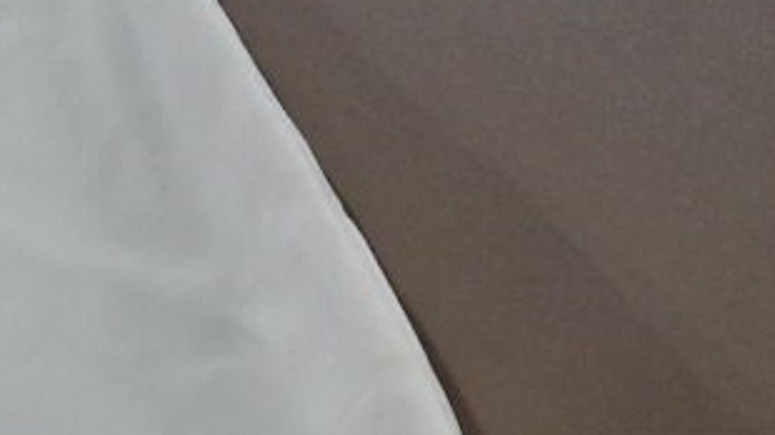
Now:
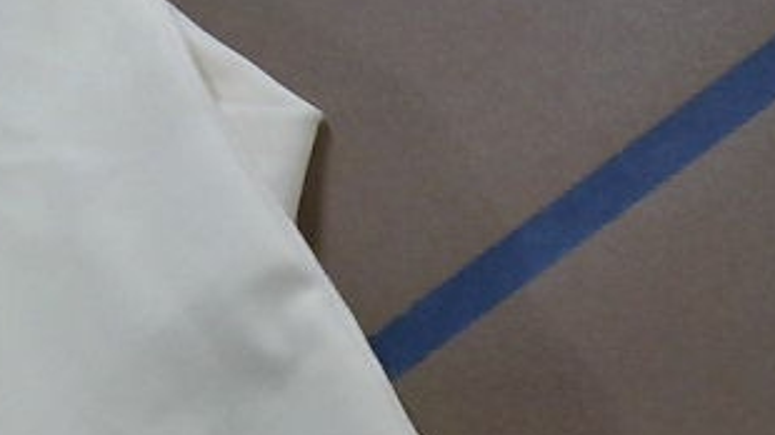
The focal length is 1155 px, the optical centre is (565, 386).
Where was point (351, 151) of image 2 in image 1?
out of view
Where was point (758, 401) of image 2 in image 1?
out of view
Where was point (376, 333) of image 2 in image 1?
out of view
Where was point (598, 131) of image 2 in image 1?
out of view
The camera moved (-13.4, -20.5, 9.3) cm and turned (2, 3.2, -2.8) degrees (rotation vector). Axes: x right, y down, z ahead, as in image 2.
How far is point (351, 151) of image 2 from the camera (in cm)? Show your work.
Same point in image 1: out of view, so can't triangulate
Depth by eye ≈ 22.5 cm
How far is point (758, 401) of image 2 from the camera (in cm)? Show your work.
Same point in image 1: out of view, so can't triangulate
Depth by eye ≈ 19.6 cm
